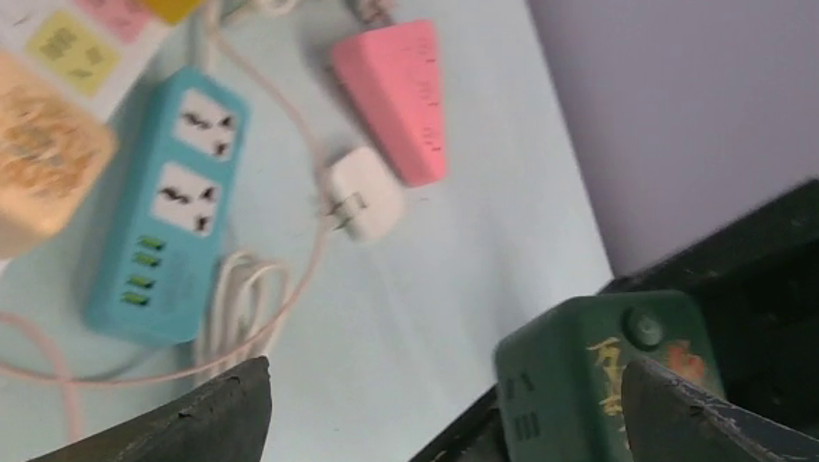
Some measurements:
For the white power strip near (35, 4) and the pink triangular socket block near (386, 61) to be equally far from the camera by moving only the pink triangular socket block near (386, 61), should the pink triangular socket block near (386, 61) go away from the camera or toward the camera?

Toward the camera.

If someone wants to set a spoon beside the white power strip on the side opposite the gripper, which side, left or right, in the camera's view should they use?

Left.

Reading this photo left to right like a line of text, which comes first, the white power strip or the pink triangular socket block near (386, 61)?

The white power strip.

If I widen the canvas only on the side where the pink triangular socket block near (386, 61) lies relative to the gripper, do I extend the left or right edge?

Left.

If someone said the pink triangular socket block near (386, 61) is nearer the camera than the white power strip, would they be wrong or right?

Wrong.

